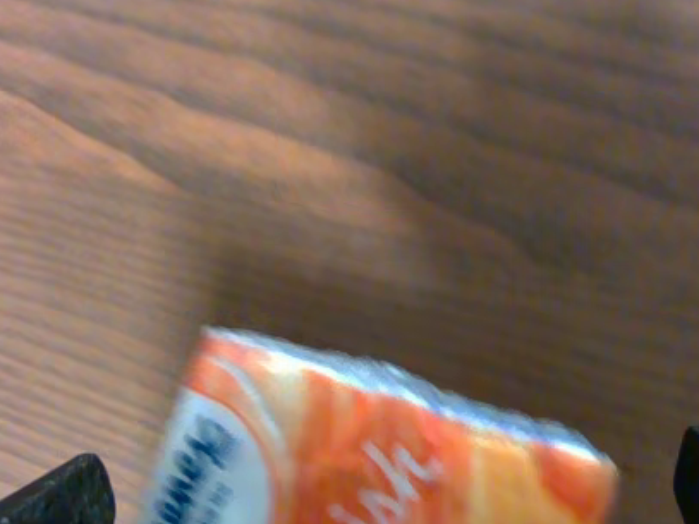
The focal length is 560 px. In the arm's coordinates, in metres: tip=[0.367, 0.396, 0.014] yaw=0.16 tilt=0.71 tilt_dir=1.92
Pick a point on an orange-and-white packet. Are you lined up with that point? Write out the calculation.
Orange-and-white packet: pixel (352, 487)
Going straight down, the gripper lands at: (378, 492)
Gap right in the picture ~ -0.002 m
Gap up in the picture ~ 0.002 m
Picture right, in the arm's axes = (cos(yaw), sin(yaw)) = (cos(0.16), sin(0.16)) = (0.987, 0.159)
Picture up, in the arm's axes = (-sin(yaw), cos(yaw)) = (-0.159, 0.987)
Move = gap right * picture right + gap up * picture up = -0.002 * (0.987, 0.159) + 0.002 * (-0.159, 0.987) = (-0.002, 0.002) m
New position = tip + move = (0.367, 0.396) + (-0.002, 0.002) = (0.365, 0.398) m
Length of the move = sqrt((-0.002)**2 + 0.002**2) = 0.003 m
Lined up (within 0.02 m)? 0.003 < 0.02, so yes
